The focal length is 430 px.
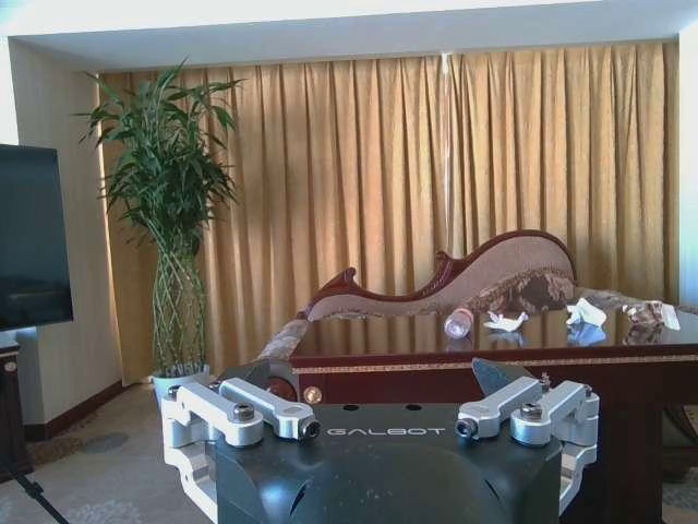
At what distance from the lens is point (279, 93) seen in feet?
10.19

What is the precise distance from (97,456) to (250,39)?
250.1 cm

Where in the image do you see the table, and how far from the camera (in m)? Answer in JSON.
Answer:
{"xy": [420, 382], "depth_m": 1.045}

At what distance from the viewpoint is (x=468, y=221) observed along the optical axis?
3.16 m

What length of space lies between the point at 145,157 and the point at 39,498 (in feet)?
5.65

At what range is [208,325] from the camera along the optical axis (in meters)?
3.23

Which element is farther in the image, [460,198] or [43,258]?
[460,198]

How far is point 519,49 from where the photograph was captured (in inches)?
120.53

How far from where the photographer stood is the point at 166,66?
2886 mm

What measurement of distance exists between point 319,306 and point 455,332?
1.56 meters

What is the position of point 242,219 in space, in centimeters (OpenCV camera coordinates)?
(-80.0, -35.7, 318.2)

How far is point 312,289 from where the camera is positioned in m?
3.20

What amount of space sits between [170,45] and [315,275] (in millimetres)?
1746

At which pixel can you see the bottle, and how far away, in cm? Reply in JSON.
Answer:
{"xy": [458, 321], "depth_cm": 112.7}

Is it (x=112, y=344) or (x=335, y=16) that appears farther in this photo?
(x=112, y=344)

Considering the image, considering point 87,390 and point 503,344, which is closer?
point 503,344

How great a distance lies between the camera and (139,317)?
10.647 feet

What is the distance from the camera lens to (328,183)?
3153 millimetres

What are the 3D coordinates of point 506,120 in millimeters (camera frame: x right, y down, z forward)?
(1137, -1076, 3114)
